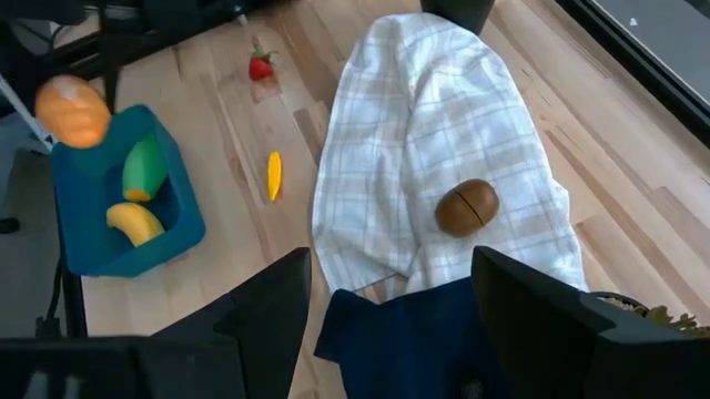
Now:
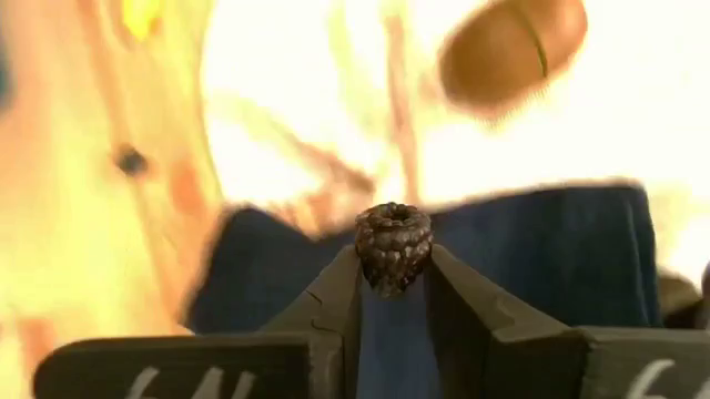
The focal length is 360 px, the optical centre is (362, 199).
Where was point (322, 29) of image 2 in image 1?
[372, 194]
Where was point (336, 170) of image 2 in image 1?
[386, 269]
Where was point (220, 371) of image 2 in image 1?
on the gripper
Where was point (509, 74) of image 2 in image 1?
[466, 224]
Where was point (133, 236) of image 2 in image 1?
hidden
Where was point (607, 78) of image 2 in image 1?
[516, 218]
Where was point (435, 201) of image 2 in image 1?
[438, 284]
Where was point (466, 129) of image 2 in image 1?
[450, 247]
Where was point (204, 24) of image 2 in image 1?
[308, 193]
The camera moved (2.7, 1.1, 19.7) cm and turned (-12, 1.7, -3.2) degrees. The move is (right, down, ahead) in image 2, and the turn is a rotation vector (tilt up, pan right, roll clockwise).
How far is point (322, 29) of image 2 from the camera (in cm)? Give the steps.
In image 1: (372, 194)
Lens distortion: small
Corrected for the turn = (372, 194) rotated by (12, -1.7, 3.2) degrees = (364, 118)
Disparity in y = 118 - 29 = 89 px
Pixels from centre = 118 - 199 = -81 px
Depth = (focal length · move down - pixels from centre · move ahead) / disparity = (360 · 1.1 - (-81) · 19.7) / 89 = (396 - (-1595.7)) / 89 = 1991.7 / 89 = 22.4 cm
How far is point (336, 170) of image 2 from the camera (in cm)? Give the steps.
In image 1: (386, 269)
Lens distortion: small
Corrected for the turn = (386, 269) rotated by (12, -1.7, 3.2) degrees = (373, 194)
Disparity in x = 373 - 336 = 37 px
Pixels from centre = 373 - 362 = 11 px
Depth = (focal length · move right - pixels from centre · move ahead) / disparity = (360 · 2.7 - 11 · 19.7) / 37 = (972 - 216.7) / 37 = 755.3 / 37 = 20.4 cm
